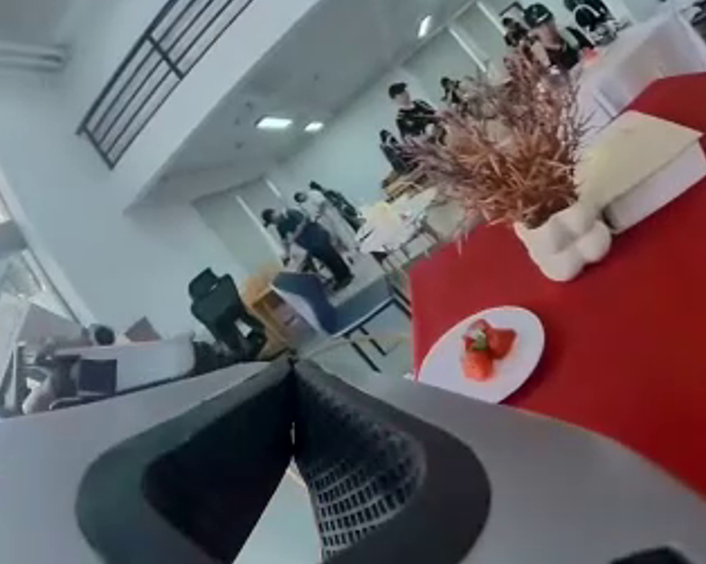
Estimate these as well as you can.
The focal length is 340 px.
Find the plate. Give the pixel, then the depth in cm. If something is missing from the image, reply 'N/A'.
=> <482, 353>, 36 cm
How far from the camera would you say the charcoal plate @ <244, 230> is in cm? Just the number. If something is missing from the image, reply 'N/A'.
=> N/A
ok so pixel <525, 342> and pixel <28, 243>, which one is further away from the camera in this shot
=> pixel <28, 243>
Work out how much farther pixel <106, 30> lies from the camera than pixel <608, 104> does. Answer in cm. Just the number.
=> 142
